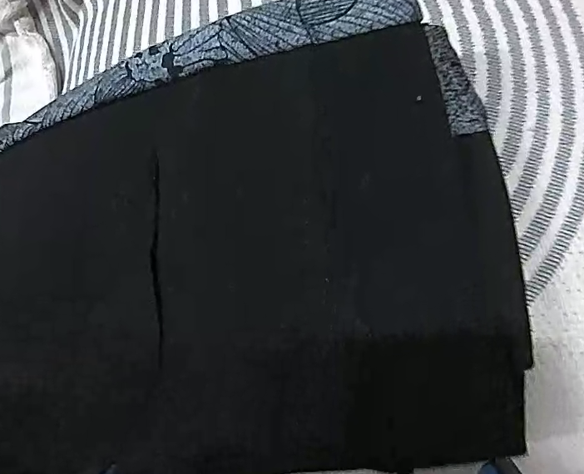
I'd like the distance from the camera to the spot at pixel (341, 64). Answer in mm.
184 mm.
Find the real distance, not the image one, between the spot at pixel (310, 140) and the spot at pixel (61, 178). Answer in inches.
4.5 in.
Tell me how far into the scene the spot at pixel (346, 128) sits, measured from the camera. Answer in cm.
17.8 cm.
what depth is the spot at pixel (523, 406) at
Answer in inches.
5.7 in.
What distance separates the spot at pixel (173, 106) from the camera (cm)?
20.2 cm.
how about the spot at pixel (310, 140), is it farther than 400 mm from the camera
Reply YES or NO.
NO.
